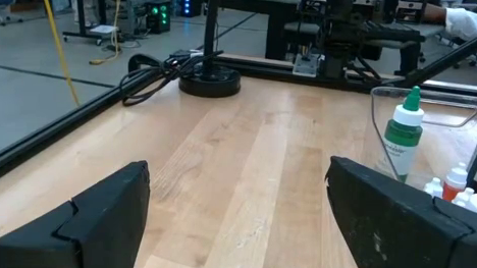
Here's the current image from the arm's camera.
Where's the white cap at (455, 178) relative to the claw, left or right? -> right
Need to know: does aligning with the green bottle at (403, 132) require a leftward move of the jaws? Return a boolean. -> false
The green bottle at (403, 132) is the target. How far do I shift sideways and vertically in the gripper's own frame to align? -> 20.4 centimeters to the right and 9.0 centimeters down
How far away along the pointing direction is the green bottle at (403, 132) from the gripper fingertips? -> 23.0 centimeters
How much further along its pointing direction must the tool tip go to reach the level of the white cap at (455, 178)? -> 19.3 centimeters
